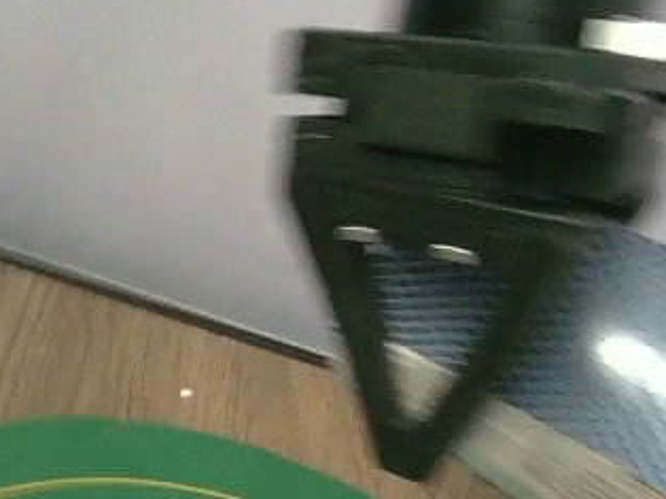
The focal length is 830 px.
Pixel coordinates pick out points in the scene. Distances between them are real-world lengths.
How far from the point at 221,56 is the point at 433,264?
0.309m

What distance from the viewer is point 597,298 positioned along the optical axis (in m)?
0.193

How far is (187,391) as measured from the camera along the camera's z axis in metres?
0.439

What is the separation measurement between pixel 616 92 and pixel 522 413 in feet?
0.236

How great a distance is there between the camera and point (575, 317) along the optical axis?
19.1cm

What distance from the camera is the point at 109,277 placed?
0.550 m

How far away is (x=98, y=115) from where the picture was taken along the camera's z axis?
0.481m

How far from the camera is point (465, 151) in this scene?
167mm

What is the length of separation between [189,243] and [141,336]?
0.098 metres

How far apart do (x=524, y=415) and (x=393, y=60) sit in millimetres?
82

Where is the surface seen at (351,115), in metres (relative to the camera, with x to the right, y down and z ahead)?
(0.003, -0.027, 0.174)

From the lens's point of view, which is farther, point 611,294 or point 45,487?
point 45,487

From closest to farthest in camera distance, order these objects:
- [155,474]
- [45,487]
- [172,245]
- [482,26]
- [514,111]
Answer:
[514,111]
[482,26]
[45,487]
[155,474]
[172,245]

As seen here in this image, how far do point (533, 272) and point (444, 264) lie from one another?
0.066 feet

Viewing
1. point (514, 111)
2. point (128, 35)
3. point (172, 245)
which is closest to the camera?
point (514, 111)

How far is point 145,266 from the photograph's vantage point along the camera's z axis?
546 millimetres

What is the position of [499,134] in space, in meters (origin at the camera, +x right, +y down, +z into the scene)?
(0.030, -0.021, 0.164)

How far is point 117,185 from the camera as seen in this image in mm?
509

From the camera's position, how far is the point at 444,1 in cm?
18.5

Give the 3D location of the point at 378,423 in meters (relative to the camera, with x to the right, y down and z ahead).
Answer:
(0.010, 0.041, 0.198)

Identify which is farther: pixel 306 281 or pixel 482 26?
pixel 306 281

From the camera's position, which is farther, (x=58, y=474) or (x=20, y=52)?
(x=20, y=52)

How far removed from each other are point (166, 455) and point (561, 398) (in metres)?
0.257
